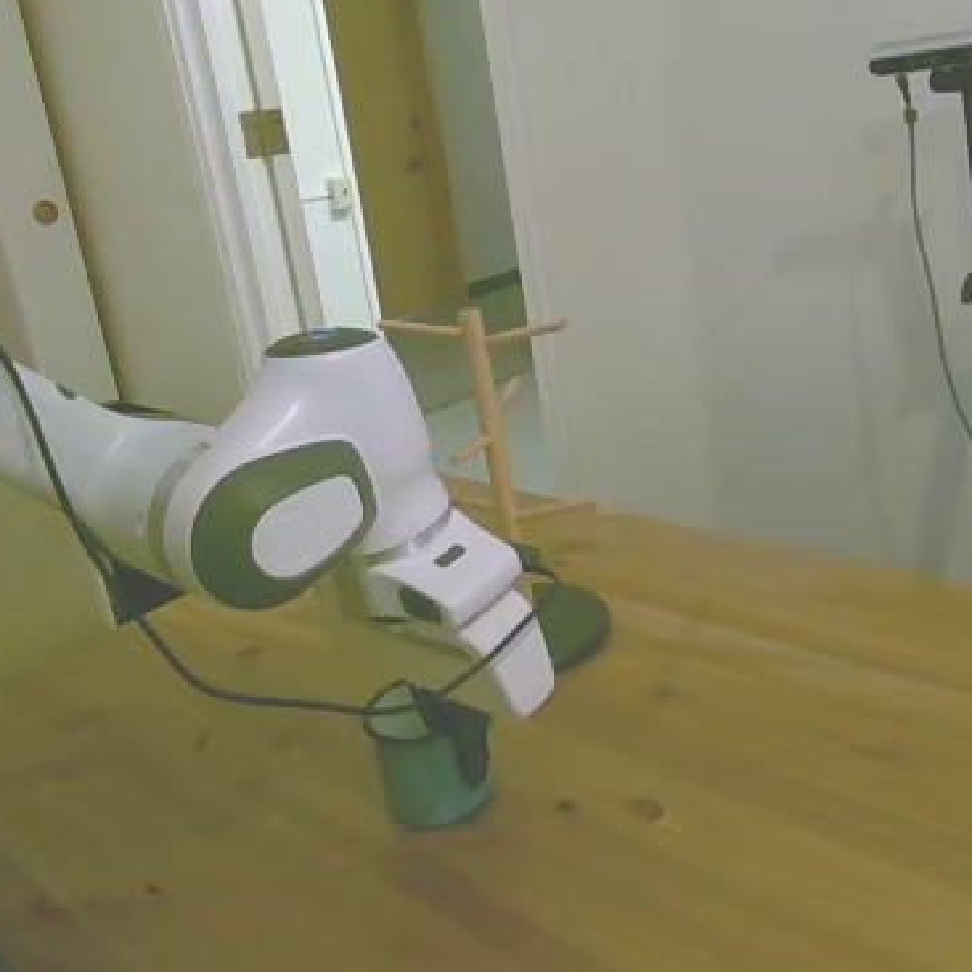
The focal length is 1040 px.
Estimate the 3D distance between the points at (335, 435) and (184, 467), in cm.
8.3
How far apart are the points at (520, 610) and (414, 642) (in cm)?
9.1
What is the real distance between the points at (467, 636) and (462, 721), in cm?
11.9
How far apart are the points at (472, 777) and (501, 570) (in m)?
0.194
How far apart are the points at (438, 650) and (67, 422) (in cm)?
26.3
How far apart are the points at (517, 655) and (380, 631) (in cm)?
12.6
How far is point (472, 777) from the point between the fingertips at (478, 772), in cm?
1.7
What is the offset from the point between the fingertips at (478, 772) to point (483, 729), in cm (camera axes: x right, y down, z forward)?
0.6, -3.7, -1.9
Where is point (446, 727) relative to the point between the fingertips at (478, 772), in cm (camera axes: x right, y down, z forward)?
-2.0, -4.1, -2.4
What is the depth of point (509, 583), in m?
0.644
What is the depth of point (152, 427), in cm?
63.4
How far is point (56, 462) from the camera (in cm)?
59.2
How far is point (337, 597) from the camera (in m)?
0.735
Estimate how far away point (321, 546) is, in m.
0.578
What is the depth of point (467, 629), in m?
0.625
